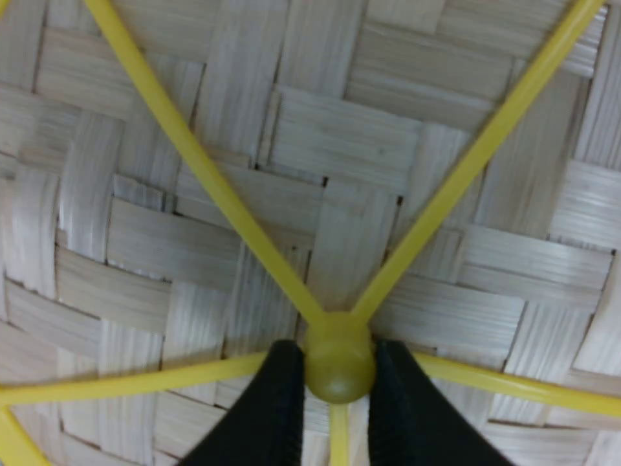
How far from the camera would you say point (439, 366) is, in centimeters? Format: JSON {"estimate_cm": 11.4}
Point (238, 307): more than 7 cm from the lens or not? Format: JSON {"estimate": true}
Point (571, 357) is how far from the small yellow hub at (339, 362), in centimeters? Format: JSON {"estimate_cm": 4.4}
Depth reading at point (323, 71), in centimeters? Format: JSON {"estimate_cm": 10.8}
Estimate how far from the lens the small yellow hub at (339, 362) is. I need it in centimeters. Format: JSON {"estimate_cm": 10.5}
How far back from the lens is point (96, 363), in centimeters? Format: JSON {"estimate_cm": 12.7}
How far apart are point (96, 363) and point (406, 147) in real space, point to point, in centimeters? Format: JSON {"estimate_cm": 8.0}
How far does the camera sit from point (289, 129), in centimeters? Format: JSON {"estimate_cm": 11.1}
